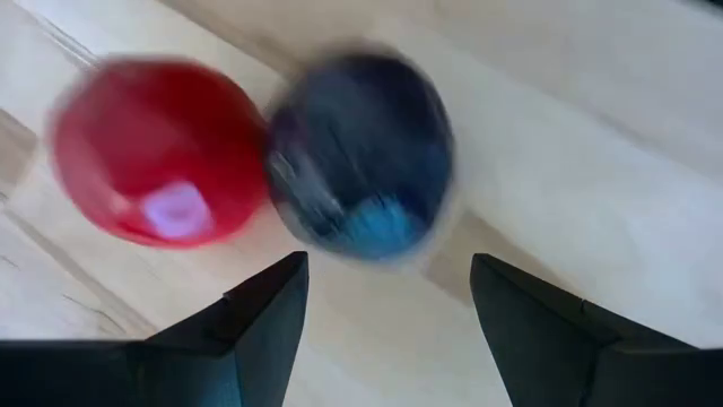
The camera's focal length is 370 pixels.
Question: What lateral offset do the fingertips have to make up to be aligned with the apple at column 153, row 153? Use a full sentence.
Answer: The lateral offset of the apple at column 153, row 153 from the gripper fingertips is 2.7 inches left.

Question: Please give the three-axis offset from the jaws to the plum at column 362, row 153. Use a full sentence.
Answer: The TCP reaches the plum at column 362, row 153 after a tool-frame translation of 0.4 inches left, 1.4 inches up and 0.0 inches forward.

Question: Which direction along the image's vertical axis must the gripper shift to point at the apple at column 153, row 153? Use a full sentence.
Answer: In this camera frame, the fingers aim at the apple at column 153, row 153 once they move up.

